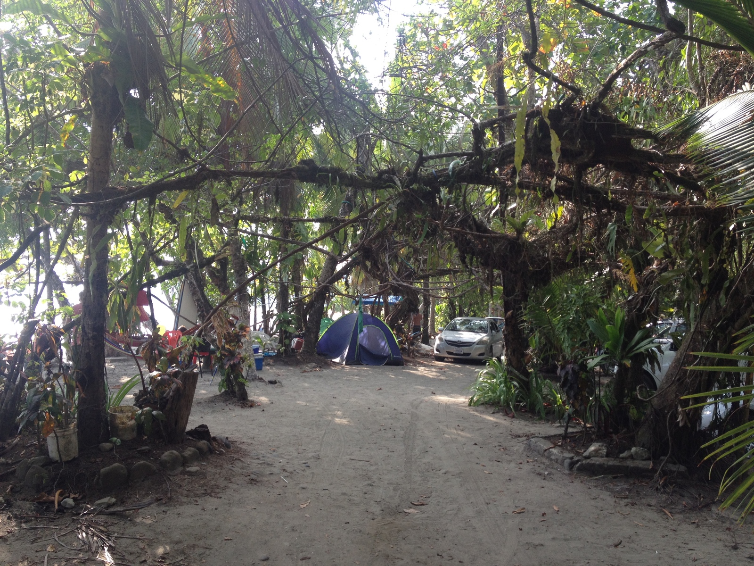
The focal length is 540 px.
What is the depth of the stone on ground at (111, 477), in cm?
452.0
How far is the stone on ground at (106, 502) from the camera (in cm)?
426.6
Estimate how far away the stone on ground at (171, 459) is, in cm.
500.4
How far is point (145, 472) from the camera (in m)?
4.719
